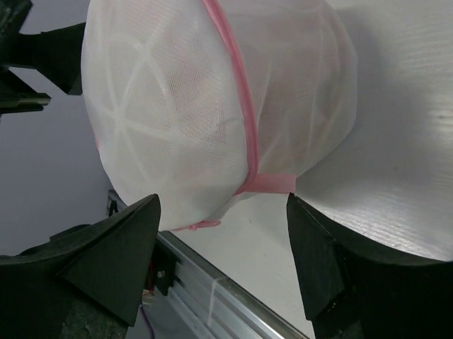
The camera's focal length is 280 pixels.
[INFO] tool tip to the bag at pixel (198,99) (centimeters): 6
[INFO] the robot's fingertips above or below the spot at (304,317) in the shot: above
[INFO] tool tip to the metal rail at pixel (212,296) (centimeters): 25
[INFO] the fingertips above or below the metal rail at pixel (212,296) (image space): above
